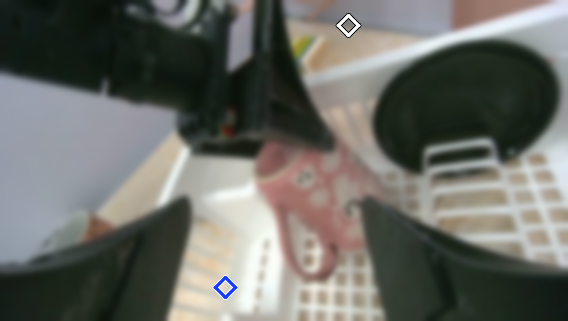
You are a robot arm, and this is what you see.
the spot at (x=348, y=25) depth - 598 mm
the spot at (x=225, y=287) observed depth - 357 mm
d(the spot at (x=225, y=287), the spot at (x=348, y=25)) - 543 mm
